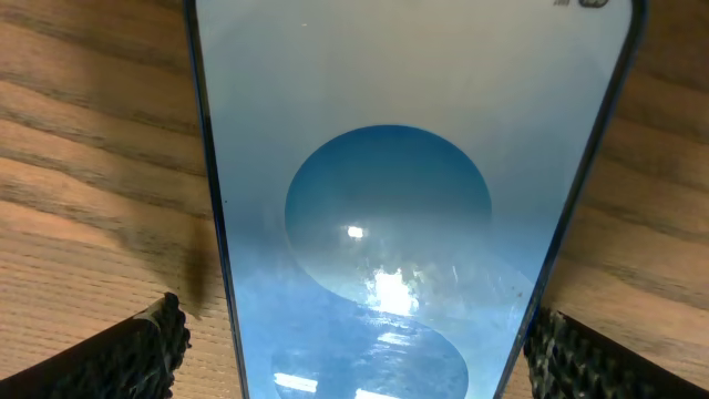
- How far away is the phone from the hand's fingertips?
- 0.058 m.
